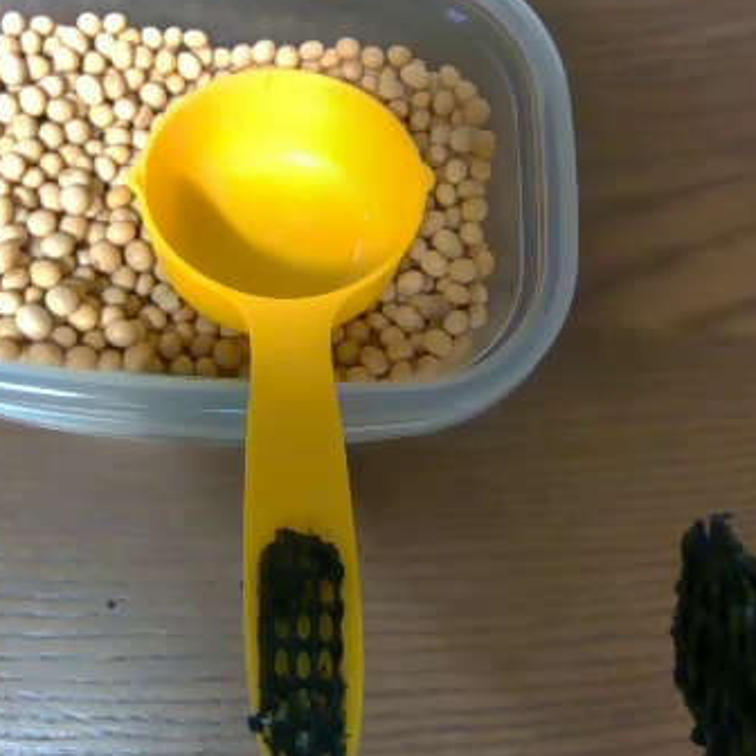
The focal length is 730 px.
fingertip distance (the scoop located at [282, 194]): 12.3 cm.
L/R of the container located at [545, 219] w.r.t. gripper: Right.
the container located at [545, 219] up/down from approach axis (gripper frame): 3.3 cm up.
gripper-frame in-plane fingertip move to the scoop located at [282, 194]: 0.1 cm left, 3.4 cm up.
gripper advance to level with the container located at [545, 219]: 9.3 cm.
